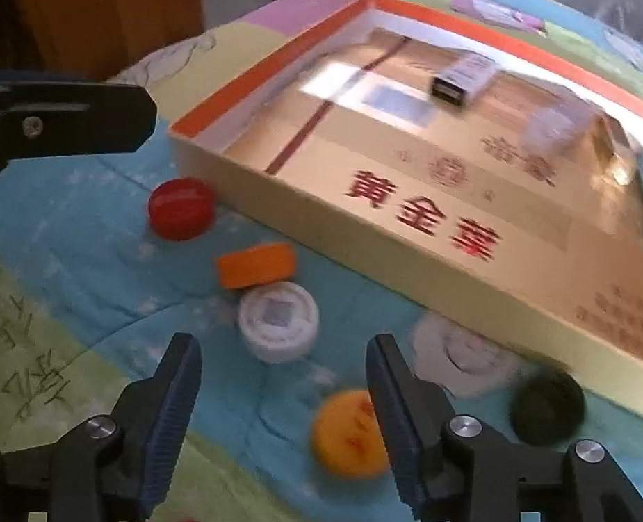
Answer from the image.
Question: What's the range from the camera to point (174, 262)? Tell me briefly.
Answer: Somewhere near 17.6 centimeters.

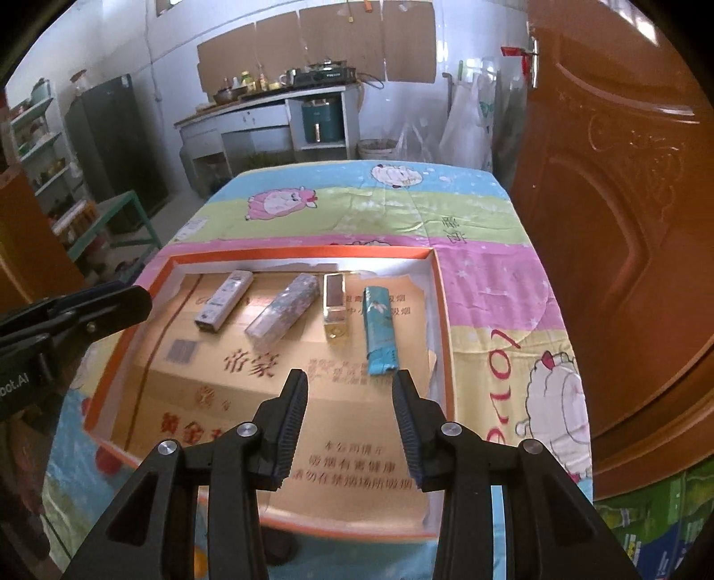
Question: What's the range from the camera to point (188, 196)? Tell me briefly.
Answer: Somewhere near 210.7 centimeters.

